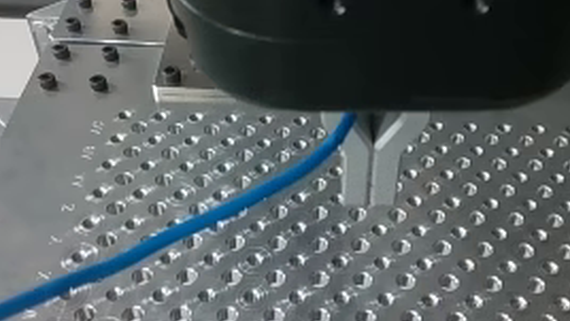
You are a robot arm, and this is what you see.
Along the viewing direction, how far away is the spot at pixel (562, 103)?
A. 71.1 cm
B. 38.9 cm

B

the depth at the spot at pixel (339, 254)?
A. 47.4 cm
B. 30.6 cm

B

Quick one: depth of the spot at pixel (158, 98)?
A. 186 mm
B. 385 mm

B

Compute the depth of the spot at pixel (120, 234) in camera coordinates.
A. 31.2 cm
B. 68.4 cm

A

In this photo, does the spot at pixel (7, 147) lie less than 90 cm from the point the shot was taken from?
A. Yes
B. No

A

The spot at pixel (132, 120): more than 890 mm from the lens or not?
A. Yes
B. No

B

